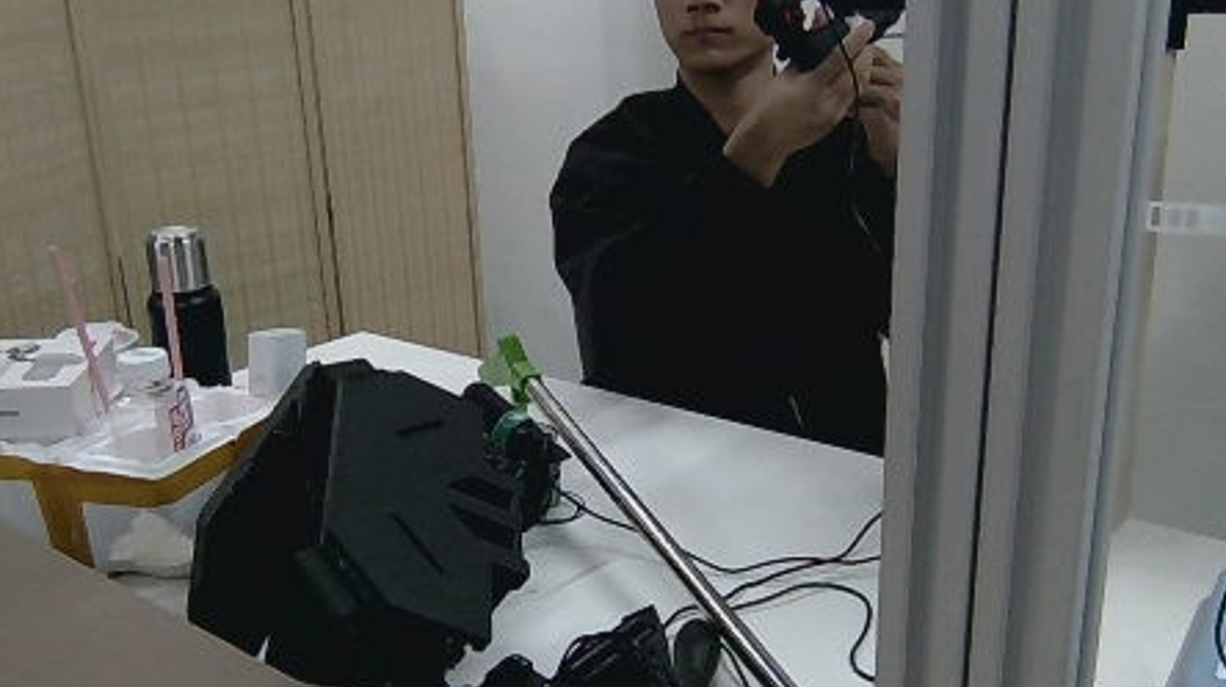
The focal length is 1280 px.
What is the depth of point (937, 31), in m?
0.343
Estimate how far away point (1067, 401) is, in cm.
35.3
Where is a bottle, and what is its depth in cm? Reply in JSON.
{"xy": [200, 321], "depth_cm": 122.2}
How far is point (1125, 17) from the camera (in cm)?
31.4
